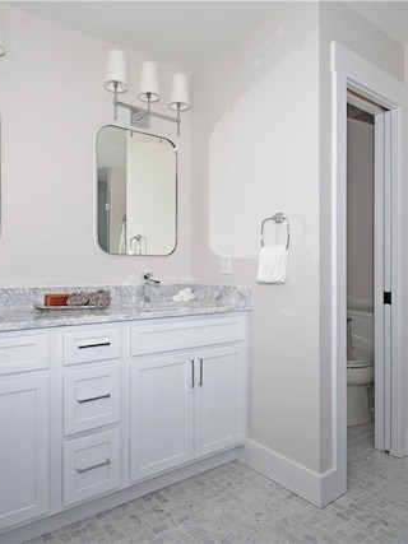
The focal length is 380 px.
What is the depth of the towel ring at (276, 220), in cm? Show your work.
Edges: (287, 216), (287, 249)
Real span ~ 17.2 cm
Span in pixels = 249 - 216 = 33 px
Distance from the camera = focal length * real span / span in pixels = 380 * 17.2 / 33 = 198.1 cm
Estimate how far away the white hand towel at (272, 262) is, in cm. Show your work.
Edges: (272, 245), (272, 284)
Real span ~ 19.8 cm
Span in pixels = 284 - 245 = 39 px
Distance from the camera = focal length * real span / span in pixels = 380 * 19.8 / 39 = 192.9 cm
